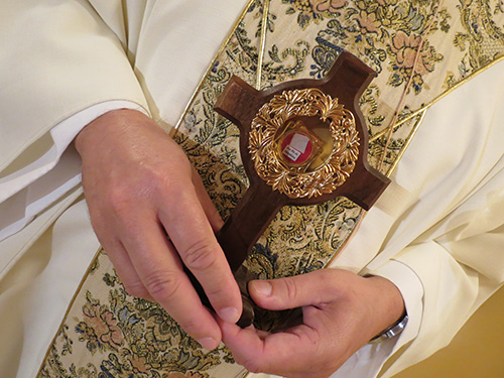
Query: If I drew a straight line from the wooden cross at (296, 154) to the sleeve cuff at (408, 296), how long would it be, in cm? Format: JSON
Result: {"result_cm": 20.5}
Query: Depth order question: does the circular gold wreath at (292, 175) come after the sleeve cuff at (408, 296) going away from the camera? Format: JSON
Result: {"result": false}
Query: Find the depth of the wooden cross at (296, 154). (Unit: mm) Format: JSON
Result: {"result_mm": 530}
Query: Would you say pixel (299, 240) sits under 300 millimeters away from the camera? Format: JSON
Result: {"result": false}
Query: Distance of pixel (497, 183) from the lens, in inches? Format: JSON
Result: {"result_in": 25.8}
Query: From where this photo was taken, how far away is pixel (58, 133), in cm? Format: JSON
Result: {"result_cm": 57.2}
